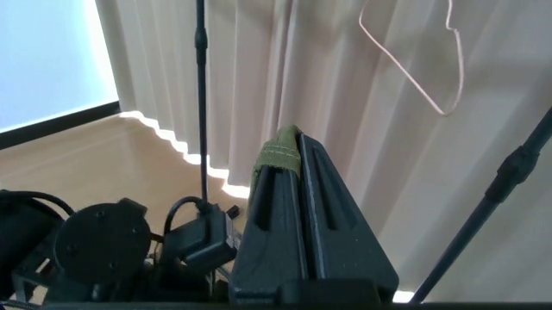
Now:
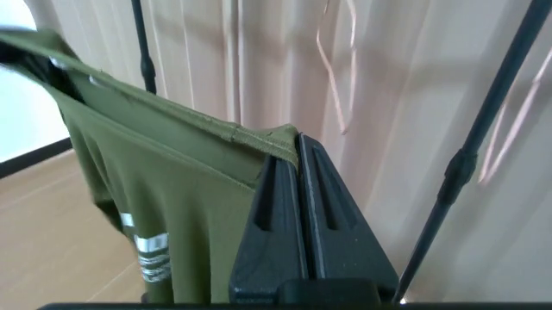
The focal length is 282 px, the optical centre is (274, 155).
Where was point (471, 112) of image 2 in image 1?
[527, 117]
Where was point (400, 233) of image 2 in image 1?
[427, 236]
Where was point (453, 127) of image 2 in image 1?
[503, 132]
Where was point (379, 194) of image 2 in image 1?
[412, 193]
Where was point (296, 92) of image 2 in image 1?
[341, 80]
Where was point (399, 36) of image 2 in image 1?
[461, 30]
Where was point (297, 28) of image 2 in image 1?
[352, 14]
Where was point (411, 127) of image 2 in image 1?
[458, 127]
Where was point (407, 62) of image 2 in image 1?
[464, 58]
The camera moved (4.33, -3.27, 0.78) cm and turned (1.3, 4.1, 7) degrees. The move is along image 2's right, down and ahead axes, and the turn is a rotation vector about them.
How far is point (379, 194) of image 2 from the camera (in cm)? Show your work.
In image 1: (412, 193)
Lens distortion: small
Corrected for the turn = (412, 193) rotated by (-1.3, -4.1, -7) degrees = (392, 183)
Shift in x = 392 - 379 = 13 px
Pixels from centre = 392 - 274 = 118 px
Depth = (focal length × move right - pixels from centre × move ahead) / shift = (282 × 4.33 - 118 × 0.78) / 13 = (1221.06 - 92.04) / 13 = 1129.02 / 13 = 86.8 cm
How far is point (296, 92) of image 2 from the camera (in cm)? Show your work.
In image 1: (341, 80)
Lens distortion: small
Corrected for the turn = (341, 80) rotated by (-1.3, -4.1, -7) degrees = (311, 82)
Shift in x = 311 - 296 = 15 px
Pixels from centre = 311 - 274 = 37 px
Depth = (focal length × move right - pixels from centre × move ahead) / shift = (282 × 4.33 - 37 × 0.78) / 15 = (1221.06 - 28.86) / 15 = 1192.2 / 15 = 79.5 cm
